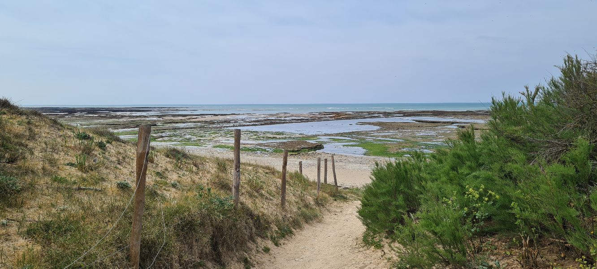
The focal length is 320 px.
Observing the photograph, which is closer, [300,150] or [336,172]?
[336,172]

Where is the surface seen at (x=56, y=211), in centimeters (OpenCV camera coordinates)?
(-446, 142, 588)

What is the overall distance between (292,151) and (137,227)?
27193 mm

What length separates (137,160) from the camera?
4973 millimetres

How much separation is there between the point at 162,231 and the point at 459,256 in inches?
196

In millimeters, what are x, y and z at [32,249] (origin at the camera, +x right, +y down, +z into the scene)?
(-3840, 1657, 4605)

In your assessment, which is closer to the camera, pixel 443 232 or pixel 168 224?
pixel 443 232

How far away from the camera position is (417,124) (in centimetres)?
5909

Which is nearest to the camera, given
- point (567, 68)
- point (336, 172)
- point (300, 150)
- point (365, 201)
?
point (567, 68)

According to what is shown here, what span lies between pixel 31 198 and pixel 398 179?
805 centimetres

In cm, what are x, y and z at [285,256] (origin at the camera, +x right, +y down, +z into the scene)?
(-36, 343, 900)

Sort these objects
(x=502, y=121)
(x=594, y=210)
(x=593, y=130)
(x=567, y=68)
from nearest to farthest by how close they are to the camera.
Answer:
(x=594, y=210)
(x=593, y=130)
(x=567, y=68)
(x=502, y=121)

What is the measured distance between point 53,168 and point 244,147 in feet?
84.2

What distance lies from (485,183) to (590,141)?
144 cm

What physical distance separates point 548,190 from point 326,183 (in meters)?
15.2

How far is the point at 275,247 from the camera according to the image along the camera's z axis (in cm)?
927

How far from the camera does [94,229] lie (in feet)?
17.8

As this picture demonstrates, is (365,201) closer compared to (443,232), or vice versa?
(443,232)

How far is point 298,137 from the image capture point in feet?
140

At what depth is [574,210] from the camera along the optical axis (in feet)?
11.3

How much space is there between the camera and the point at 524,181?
437cm

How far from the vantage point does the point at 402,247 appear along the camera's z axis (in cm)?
694

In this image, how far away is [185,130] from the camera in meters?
49.8
